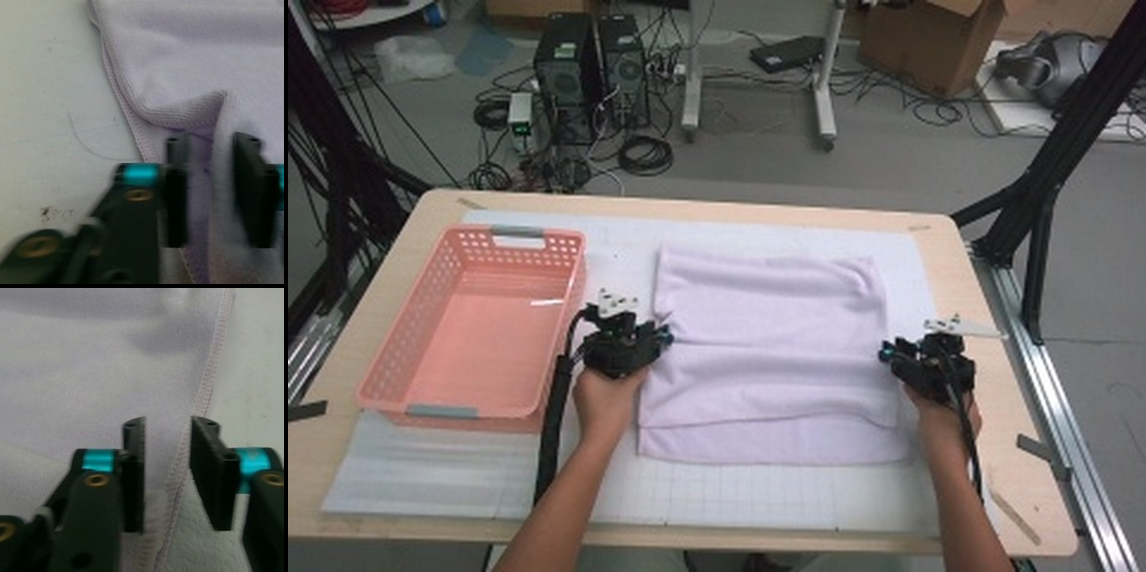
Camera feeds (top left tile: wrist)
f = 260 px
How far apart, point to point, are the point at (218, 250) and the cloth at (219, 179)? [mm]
About 25mm

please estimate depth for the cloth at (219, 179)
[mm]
About 94mm

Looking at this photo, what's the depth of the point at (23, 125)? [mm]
About 144mm

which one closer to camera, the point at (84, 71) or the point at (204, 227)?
The point at (204, 227)

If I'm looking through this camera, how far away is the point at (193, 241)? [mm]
About 91mm

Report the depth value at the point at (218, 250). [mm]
About 83mm

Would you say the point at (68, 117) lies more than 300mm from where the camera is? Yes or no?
No

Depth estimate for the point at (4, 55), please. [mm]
About 174mm

